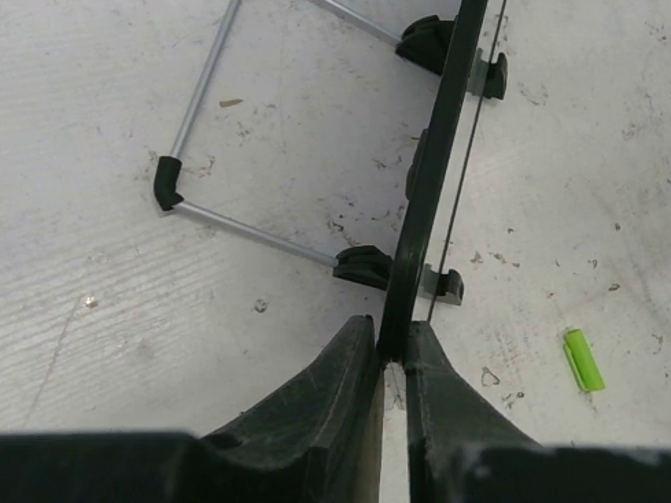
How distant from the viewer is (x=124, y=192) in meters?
0.30

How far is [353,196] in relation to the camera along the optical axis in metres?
0.34

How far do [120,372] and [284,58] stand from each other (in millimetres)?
187

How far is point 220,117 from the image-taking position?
1.057 ft

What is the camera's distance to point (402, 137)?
0.36 meters

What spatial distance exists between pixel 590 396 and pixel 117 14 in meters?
0.35

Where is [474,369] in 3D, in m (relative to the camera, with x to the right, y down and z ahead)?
(0.083, 0.070, 0.345)

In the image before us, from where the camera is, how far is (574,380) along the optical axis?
366 millimetres

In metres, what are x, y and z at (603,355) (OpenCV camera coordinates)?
(0.180, 0.070, 0.378)

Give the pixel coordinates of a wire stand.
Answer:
(196,104)

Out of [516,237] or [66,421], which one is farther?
[516,237]

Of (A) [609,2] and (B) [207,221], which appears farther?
(A) [609,2]

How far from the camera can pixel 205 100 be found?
1.055ft

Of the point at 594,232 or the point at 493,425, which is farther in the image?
the point at 594,232

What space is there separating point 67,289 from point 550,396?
27.6cm

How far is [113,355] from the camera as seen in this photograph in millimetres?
285

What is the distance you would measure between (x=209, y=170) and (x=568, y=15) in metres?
0.29

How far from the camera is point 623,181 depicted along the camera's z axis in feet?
1.35
